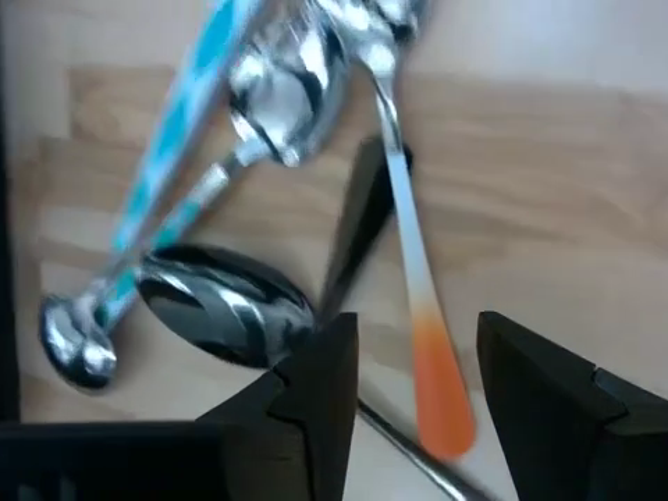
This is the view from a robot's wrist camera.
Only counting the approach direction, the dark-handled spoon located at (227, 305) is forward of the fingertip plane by four centimetres.
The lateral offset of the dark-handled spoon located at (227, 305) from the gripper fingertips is six centimetres to the left.
